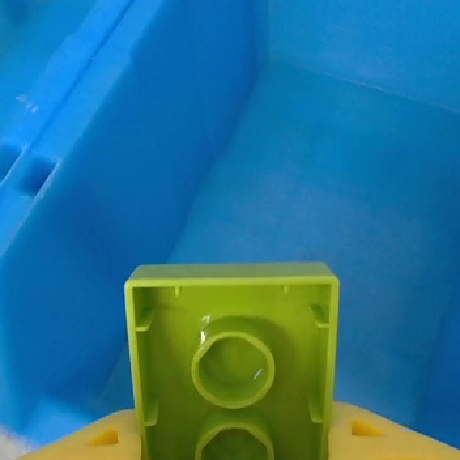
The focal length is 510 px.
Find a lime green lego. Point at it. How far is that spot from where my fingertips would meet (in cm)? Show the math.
Where the fingertips would meet: at (232, 436), depth ≈ 9.3 cm
Lime green lego: at (231, 341), depth ≈ 7.8 cm
Forward = object depth - fingertip depth = 7.8 - 9.3 = -1.5 cm
Right of the fingertips ≈ 0.0 cm
Down from the fingertips ≈ -2.0 cm
Total distance = √(forward² + right² + down²) = √((-1.5)² + 0.0² + (-2.0)²) = 2.5 cm
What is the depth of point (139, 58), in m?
0.16
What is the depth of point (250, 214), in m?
0.25
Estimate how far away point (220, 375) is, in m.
0.08
